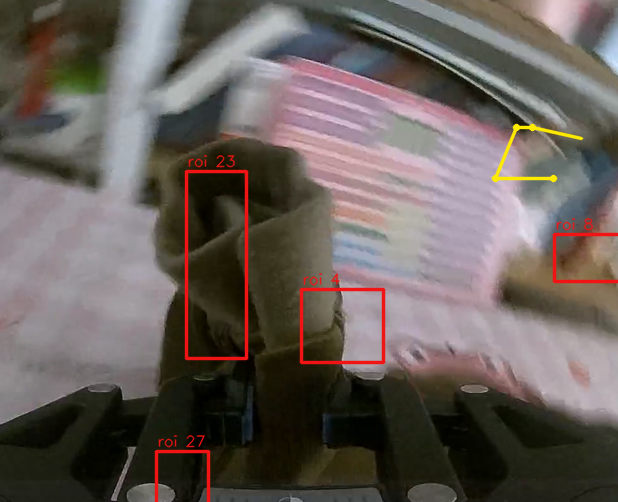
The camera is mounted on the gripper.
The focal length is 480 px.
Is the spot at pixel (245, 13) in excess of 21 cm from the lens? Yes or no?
Yes
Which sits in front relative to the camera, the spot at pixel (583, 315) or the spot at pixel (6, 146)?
The spot at pixel (6, 146)
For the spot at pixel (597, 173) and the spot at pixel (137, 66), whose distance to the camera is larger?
The spot at pixel (597, 173)
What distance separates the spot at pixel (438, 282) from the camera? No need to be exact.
About 53 cm
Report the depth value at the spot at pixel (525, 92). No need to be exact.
About 48 cm
